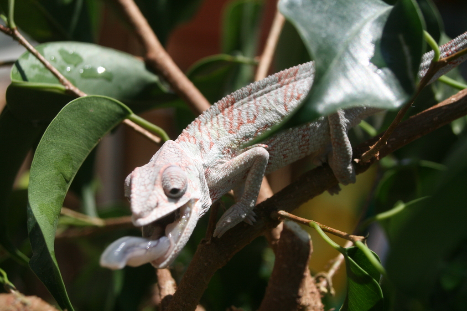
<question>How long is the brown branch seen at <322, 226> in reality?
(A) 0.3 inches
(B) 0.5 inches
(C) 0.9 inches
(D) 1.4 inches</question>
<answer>(D) 1.4 inches</answer>
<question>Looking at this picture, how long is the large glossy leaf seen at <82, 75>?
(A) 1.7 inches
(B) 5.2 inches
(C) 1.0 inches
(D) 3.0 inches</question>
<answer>(D) 3.0 inches</answer>
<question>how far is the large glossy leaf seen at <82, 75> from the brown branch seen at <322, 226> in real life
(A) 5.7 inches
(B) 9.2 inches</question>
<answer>(A) 5.7 inches</answer>
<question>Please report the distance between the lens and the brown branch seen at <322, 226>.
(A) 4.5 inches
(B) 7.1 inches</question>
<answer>(B) 7.1 inches</answer>
